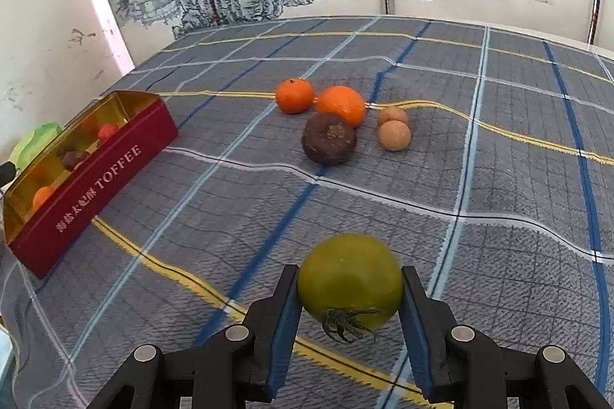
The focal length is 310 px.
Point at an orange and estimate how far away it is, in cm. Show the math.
Pixel: (342, 100)
Edges: (321, 93), (365, 113)
Size in the image = √((365 − 321)² + (113 − 93)²) = 48 px
Actual size ≈ 4.1 cm
Distance = focal length × actual size / size in the image = 310 × 4.1 / 48 = 26.5 cm
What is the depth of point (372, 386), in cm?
12.9
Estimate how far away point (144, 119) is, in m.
0.267
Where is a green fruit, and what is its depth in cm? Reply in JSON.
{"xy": [351, 282], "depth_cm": 10.0}
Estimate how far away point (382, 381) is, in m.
0.130
